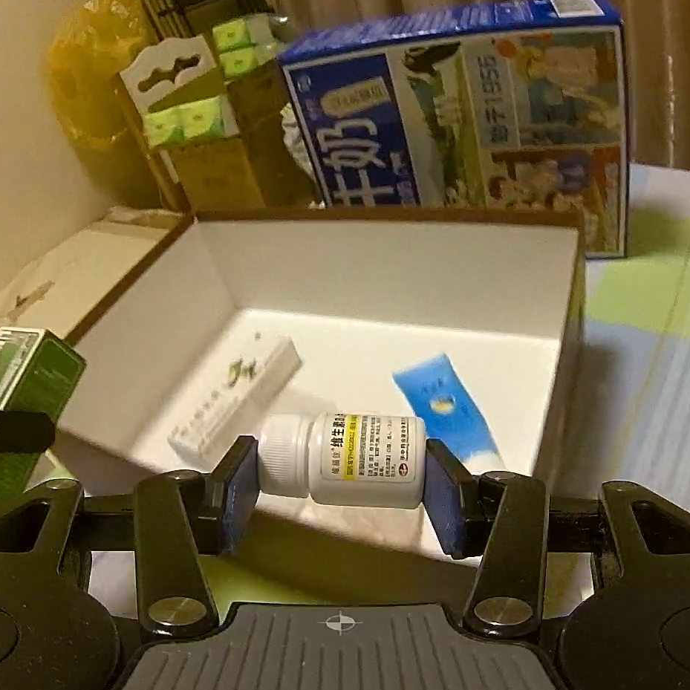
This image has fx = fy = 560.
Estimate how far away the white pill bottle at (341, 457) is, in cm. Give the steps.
Physical size ≈ 2.2 cm
Opposite edges: (339, 504), (343, 413)
Apparent size = √((343 − 339)² + (504 − 413)²) = 91 px
Distance = focal length × physical size ÷ apparent size = 560 × 2.2 ÷ 91 = 13.5 cm
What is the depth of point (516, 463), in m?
0.341
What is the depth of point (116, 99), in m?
1.408
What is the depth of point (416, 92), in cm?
41.4
